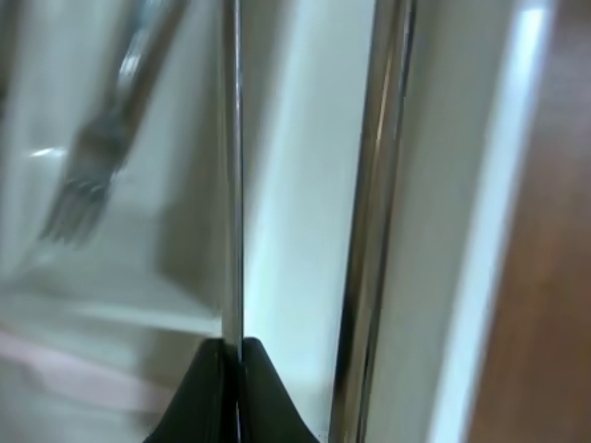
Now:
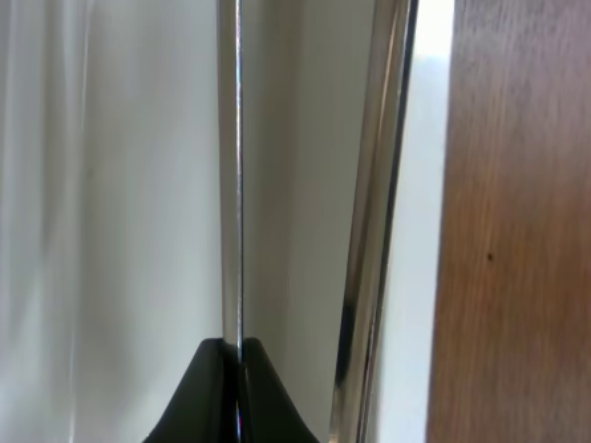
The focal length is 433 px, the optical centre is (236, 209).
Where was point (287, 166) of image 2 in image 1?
[401, 202]
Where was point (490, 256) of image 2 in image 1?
[544, 285]
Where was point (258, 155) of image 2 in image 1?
[383, 192]
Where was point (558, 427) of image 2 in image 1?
[590, 426]
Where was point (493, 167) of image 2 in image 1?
[556, 219]
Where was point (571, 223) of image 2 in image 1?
out of view
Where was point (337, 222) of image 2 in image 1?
[431, 243]
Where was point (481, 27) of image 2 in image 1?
[559, 115]
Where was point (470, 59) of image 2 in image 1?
[548, 138]
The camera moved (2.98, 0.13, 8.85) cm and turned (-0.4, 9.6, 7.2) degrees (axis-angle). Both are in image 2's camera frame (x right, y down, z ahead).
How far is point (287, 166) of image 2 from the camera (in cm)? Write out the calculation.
In image 1: (401, 202)
Lens distortion: small
Corrected for the turn = (401, 202) rotated by (0.4, -9.6, -7.2) degrees = (320, 184)
Disparity in x = 320 - 287 = 33 px
Pixels from centre = 320 - 236 = 84 px
Depth = (focal length * move right - pixels from centre * move ahead) / disparity = (433 * 2.98 - 84 * 8.85) / 33 = (1290.34 - 743.4) / 33 = 546.94 / 33 = 16.6 cm
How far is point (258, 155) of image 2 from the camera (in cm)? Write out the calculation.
In image 1: (383, 192)
Lens distortion: small
Corrected for the turn = (383, 192) rotated by (0.4, -9.6, -7.2) degrees = (303, 177)
Disparity in x = 303 - 258 = 45 px
Pixels from centre = 303 - 236 = 67 px
Depth = (focal length * move right - pixels from centre * move ahead) / disparity = (433 * 2.98 - 67 * 8.85) / 45 = (1290.34 - 592.95) / 45 = 697.39 / 45 = 15.5 cm
